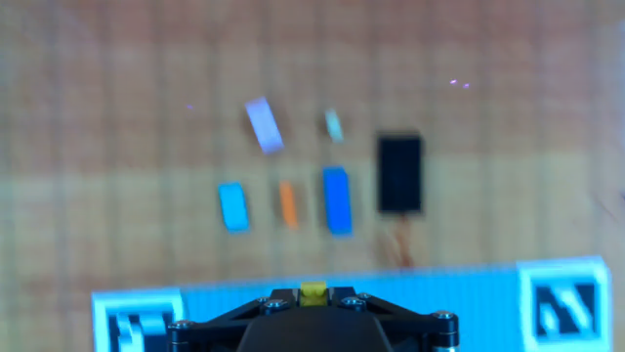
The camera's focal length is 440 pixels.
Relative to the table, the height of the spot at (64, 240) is 0 cm.
